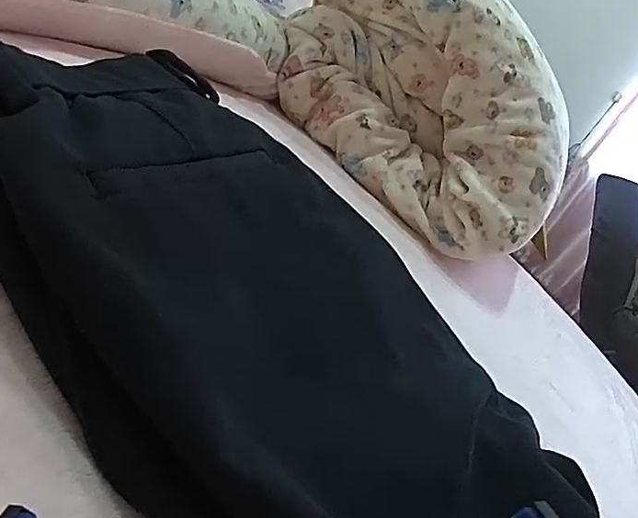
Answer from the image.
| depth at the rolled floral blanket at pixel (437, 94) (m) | 0.72 |
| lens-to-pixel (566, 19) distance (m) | 2.25 |
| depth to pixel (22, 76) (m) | 0.19 |
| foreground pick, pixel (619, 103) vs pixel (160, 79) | pixel (160, 79) |
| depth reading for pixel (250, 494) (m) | 0.13 |
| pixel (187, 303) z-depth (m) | 0.17 |
